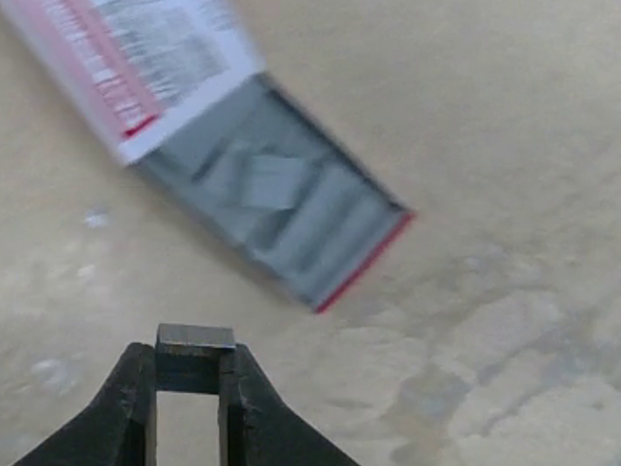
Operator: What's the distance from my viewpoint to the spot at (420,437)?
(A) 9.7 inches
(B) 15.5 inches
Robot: A
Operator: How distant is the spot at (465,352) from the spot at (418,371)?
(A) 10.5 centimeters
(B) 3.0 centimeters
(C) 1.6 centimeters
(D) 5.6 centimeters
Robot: C
